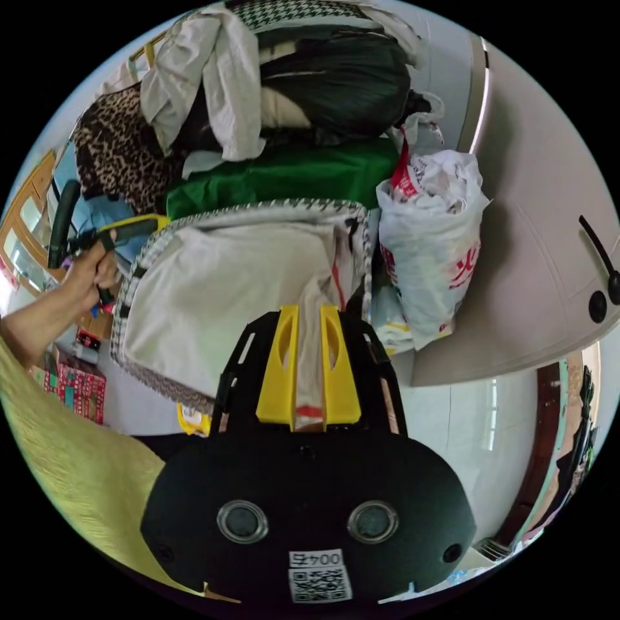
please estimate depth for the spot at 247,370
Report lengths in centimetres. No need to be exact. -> 8
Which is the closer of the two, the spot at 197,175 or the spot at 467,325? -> spot at 197,175
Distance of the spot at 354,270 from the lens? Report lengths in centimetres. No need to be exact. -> 32
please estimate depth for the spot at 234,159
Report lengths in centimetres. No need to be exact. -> 30
